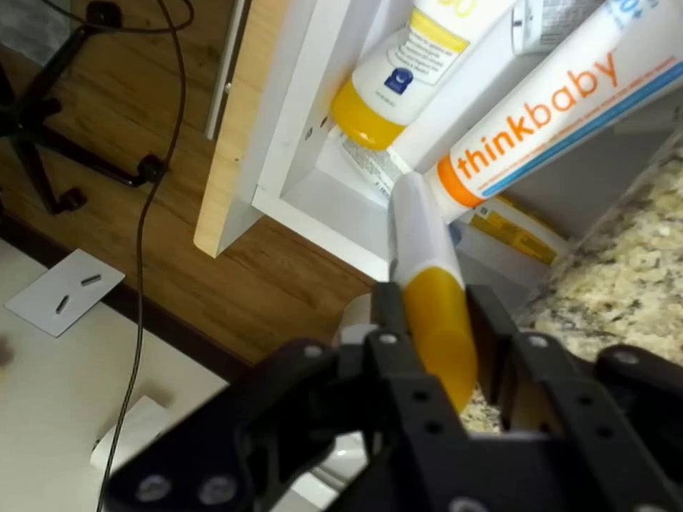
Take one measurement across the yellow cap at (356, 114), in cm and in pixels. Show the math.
Physical size ≈ 4.2 cm
Opposite edges: (336, 96), (390, 143)
Apparent size = √((390 − 336)² + (143 − 96)²) = 72 px
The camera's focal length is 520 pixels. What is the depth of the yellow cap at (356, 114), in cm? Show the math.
Distance = focal length × physical size ÷ apparent size = 520 × 4.2 ÷ 72 = 30.3 cm
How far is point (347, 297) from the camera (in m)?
1.410
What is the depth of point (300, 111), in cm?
29.5
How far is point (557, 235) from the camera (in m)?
0.315
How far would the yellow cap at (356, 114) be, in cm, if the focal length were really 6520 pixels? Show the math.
Distance = focal length × physical size ÷ apparent size = 6520 × 4.2 ÷ 72 = 380.3 cm
